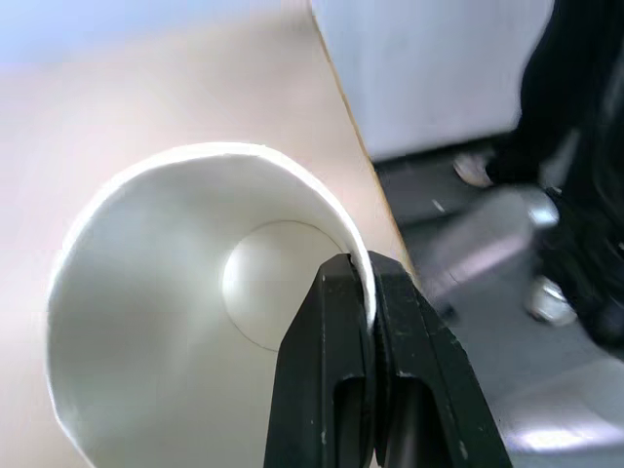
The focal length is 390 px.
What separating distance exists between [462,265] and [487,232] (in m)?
0.071

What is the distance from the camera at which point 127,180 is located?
0.230ft

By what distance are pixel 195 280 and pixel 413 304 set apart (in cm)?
8.1

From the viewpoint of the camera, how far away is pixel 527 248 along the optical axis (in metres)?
0.468

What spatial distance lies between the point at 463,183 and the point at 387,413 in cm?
121.2

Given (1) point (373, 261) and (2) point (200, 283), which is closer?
(1) point (373, 261)

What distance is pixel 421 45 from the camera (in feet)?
2.911

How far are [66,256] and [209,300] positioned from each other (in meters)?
0.065

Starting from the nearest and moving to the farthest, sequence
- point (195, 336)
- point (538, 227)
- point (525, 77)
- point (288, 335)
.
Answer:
point (288, 335) → point (195, 336) → point (538, 227) → point (525, 77)

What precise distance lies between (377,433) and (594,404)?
503 mm

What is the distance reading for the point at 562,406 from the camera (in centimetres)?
45.5

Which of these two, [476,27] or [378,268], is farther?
[476,27]

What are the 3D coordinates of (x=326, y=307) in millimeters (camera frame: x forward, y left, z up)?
(68, -2, -12)

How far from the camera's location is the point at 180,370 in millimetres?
110

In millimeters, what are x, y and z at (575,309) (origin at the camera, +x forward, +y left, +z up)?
(418, -288, -78)

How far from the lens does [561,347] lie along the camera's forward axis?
0.858 meters

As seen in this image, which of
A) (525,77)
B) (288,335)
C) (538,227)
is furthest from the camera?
(525,77)

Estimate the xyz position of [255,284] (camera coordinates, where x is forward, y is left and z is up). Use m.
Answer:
(0.138, 0.020, -0.017)

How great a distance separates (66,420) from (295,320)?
0.049m

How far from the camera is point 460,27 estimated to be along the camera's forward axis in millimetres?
868

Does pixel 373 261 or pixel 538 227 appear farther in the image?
pixel 538 227

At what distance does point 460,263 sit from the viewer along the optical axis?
56.5 cm

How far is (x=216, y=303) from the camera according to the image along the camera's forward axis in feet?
0.450
